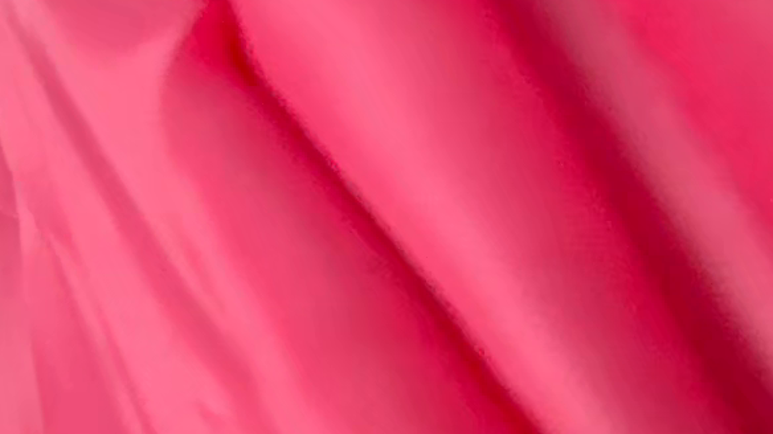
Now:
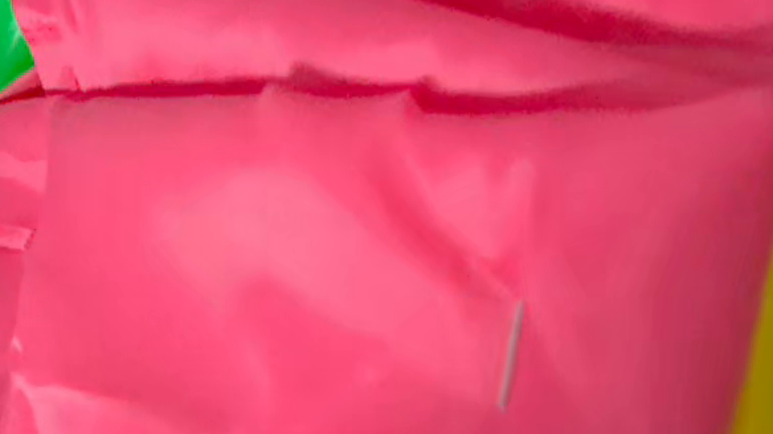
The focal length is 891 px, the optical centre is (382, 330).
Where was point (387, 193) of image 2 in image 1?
out of view
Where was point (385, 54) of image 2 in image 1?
out of view
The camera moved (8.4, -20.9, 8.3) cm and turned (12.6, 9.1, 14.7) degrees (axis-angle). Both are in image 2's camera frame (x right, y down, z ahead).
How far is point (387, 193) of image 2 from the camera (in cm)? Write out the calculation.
Match in image 1: out of view, so can't triangulate
Estimated depth ~ 11.4 cm
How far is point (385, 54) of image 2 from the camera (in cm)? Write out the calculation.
Match in image 1: out of view, so can't triangulate
Estimated depth ~ 12.1 cm
